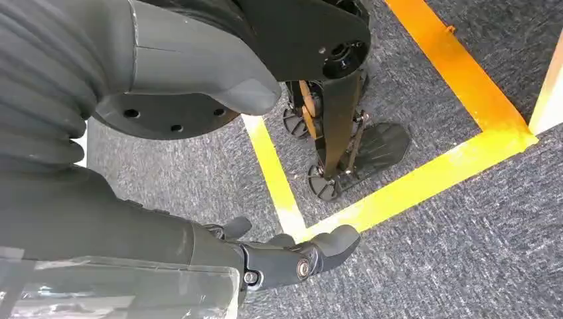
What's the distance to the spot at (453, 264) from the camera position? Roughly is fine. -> 52 centimetres.
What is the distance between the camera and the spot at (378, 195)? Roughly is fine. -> 61 centimetres.
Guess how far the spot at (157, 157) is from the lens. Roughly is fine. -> 108 centimetres.
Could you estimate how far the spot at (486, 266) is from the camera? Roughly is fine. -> 49 centimetres.
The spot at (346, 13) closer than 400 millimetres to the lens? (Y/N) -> Y.
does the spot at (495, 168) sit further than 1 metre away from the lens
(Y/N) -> N.
